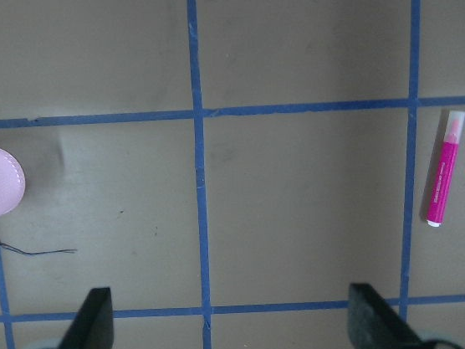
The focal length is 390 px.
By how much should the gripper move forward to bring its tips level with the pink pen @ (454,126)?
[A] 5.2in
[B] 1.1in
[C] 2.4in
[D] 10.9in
D
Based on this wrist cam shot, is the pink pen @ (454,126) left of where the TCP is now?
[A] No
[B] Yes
A
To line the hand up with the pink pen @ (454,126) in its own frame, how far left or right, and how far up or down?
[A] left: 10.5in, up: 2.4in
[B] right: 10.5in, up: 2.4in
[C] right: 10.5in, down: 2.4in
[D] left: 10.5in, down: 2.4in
B
